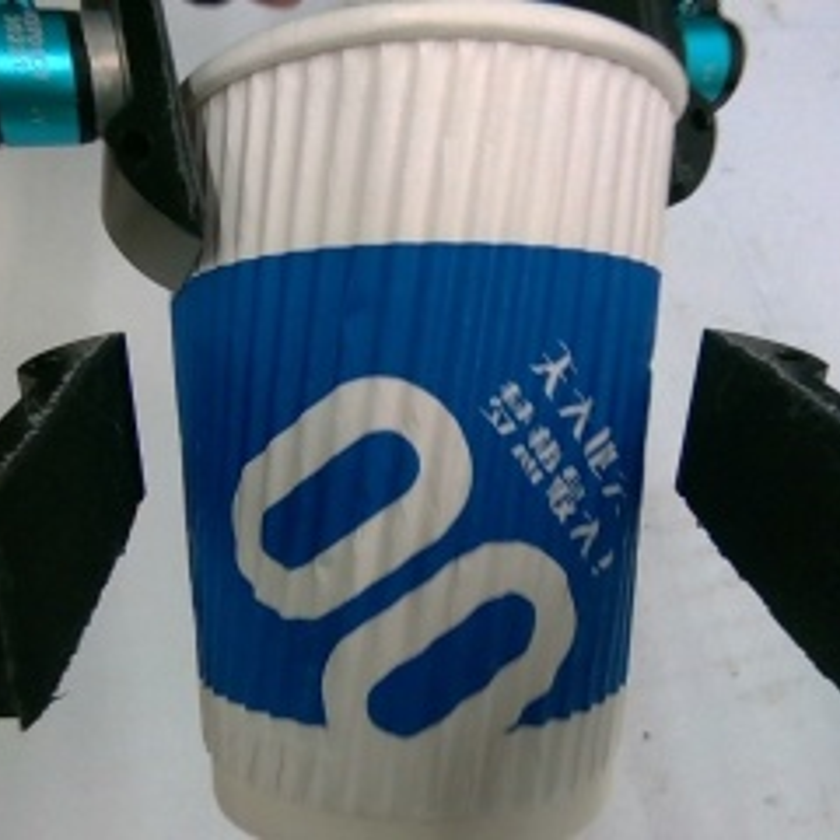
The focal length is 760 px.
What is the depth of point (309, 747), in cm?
9.0
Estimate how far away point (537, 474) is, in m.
0.083
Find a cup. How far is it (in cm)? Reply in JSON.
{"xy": [414, 306], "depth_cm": 7.8}
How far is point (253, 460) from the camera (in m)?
0.087
